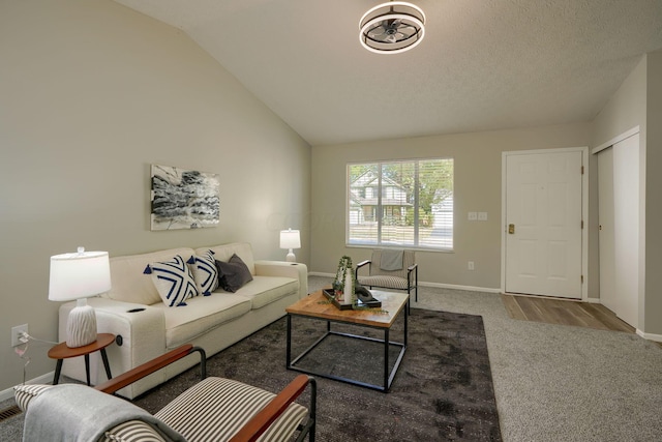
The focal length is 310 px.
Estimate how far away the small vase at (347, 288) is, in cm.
249.8
